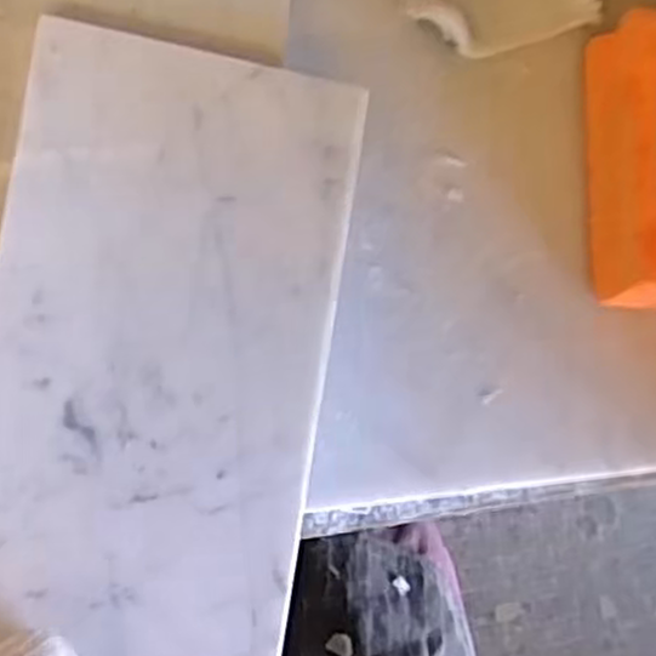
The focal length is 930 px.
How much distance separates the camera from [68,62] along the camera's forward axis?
11.14 inches

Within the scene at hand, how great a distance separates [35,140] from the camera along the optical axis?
0.903 ft

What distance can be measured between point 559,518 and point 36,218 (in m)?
1.032

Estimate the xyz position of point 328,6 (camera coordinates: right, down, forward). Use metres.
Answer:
(-0.002, -0.110, 0.344)

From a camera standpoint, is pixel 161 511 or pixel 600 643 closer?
pixel 161 511

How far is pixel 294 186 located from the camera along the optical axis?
29.5 centimetres

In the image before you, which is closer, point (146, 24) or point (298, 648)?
point (146, 24)

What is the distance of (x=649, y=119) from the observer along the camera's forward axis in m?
0.335

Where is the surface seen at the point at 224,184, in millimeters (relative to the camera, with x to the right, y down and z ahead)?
(-32, -43, 290)

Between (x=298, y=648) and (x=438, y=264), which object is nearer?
(x=438, y=264)

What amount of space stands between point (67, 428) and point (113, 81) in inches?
4.16

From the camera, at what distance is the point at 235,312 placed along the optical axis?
283mm

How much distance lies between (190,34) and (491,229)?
0.397 ft

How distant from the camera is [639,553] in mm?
1199

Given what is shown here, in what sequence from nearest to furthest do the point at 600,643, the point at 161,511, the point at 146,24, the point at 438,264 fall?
1. the point at 161,511
2. the point at 146,24
3. the point at 438,264
4. the point at 600,643

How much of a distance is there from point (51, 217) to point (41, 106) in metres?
0.034

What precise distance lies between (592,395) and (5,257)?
0.674 ft

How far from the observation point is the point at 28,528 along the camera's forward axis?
253 millimetres

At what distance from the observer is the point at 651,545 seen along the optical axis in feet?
3.945

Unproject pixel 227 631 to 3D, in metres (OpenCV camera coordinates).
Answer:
(-0.029, 0.088, 0.262)

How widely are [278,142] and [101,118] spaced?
54mm

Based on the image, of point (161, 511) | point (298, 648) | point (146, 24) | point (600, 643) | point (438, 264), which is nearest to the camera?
point (161, 511)

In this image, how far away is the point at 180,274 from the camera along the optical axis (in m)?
0.281
